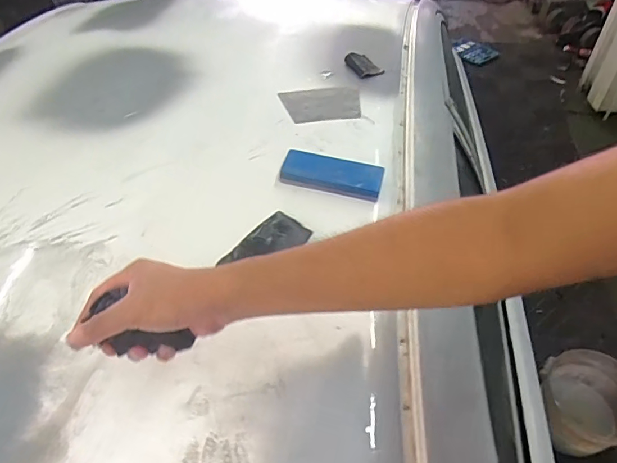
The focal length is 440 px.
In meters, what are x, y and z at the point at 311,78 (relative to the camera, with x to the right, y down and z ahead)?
(0.005, -0.282, 0.808)

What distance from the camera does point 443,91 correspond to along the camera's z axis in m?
0.87

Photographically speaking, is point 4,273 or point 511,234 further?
point 4,273

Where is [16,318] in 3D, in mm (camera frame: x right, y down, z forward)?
(-339, 101, 506)

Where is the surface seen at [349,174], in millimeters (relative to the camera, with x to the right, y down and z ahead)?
(57, -79, 607)

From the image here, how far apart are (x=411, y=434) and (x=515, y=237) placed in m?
0.26

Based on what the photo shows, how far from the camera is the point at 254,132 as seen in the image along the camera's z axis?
27.24 inches

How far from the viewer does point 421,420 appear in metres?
0.46

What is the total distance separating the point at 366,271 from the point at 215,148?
417 millimetres

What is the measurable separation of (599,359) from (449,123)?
127.6 cm

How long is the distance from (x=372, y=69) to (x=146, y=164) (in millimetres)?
452

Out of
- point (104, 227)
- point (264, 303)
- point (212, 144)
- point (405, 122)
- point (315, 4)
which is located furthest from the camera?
point (315, 4)

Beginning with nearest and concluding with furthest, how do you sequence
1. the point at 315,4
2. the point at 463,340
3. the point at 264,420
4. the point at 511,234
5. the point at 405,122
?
the point at 511,234
the point at 264,420
the point at 463,340
the point at 405,122
the point at 315,4

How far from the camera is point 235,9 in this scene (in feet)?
3.81

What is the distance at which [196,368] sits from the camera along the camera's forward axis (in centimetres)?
46.8

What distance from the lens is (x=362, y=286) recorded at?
0.34 meters

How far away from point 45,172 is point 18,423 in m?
0.35

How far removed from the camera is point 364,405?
47.3 cm

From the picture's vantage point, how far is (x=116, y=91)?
29.17 inches

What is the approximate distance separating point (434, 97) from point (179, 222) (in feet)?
1.76

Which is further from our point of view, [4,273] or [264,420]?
[4,273]

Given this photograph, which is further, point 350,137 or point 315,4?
point 315,4

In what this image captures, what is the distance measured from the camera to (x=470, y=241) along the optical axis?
314mm
